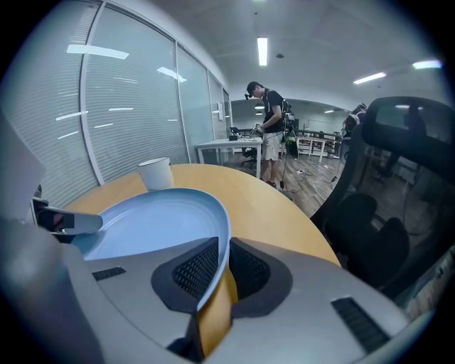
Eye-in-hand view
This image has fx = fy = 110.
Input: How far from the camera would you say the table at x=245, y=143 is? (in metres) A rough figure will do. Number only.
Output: 1.44
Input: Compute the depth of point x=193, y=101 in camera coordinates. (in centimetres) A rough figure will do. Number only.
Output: 143
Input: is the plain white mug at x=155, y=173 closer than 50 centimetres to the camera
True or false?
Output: true
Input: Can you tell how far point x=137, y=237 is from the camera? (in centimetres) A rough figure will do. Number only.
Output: 14
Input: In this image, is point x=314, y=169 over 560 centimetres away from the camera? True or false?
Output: false
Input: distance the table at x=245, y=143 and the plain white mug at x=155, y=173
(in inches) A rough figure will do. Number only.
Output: 56
